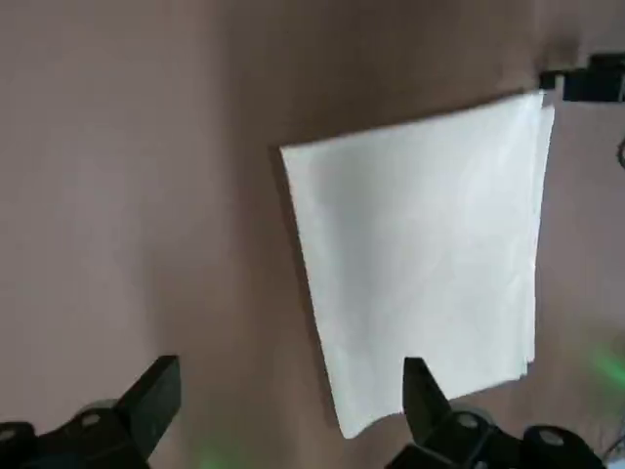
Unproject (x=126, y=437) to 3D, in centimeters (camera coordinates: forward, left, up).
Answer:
(8.9, 4.4, -4.7)

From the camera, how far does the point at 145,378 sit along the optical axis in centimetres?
12.0

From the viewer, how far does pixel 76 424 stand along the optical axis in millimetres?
95

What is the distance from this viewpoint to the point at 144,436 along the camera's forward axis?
112mm

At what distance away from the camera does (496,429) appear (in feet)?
0.32

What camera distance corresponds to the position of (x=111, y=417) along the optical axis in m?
0.10

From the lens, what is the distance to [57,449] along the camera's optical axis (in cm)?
9.2

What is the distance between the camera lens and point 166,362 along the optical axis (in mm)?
130

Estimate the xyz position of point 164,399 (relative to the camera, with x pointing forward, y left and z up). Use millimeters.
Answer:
(127, 51, -54)

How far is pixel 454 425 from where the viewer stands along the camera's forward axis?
94mm

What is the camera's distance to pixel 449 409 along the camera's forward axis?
10.4 cm
